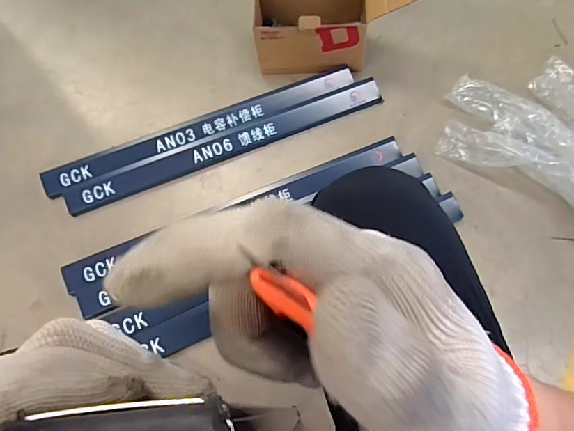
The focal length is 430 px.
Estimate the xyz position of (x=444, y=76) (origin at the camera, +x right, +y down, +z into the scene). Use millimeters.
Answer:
(428, -376, 1119)

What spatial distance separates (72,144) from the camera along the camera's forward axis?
112.6 cm

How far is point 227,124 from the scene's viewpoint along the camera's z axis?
1.079 m

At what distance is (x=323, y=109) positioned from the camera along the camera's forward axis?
3.587ft

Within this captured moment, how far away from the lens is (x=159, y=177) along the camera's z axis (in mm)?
1049

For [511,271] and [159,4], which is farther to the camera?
[159,4]

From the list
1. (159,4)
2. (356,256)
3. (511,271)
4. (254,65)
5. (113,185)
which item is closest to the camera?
(356,256)

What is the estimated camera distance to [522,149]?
3.251 feet

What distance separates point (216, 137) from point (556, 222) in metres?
0.843

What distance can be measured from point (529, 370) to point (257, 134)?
2.599 feet

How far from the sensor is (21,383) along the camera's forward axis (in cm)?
10.9

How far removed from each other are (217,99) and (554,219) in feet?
2.931

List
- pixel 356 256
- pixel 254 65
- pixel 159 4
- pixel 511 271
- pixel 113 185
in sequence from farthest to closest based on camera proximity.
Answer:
pixel 159 4 > pixel 254 65 > pixel 113 185 > pixel 511 271 > pixel 356 256

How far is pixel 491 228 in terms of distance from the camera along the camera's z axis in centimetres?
96.1

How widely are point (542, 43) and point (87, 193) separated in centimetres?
127.8

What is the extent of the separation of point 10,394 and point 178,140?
40.03 inches

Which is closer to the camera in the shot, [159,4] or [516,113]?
[516,113]

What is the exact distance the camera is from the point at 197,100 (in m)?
1.145

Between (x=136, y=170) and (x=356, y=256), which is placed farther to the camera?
(x=136, y=170)

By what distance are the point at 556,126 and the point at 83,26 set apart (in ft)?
4.490

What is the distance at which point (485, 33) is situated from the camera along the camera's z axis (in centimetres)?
118.9

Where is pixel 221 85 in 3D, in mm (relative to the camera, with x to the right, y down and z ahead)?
(-176, -357, 1160)

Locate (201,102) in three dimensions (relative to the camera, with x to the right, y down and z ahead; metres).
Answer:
(-0.226, -0.304, 1.142)
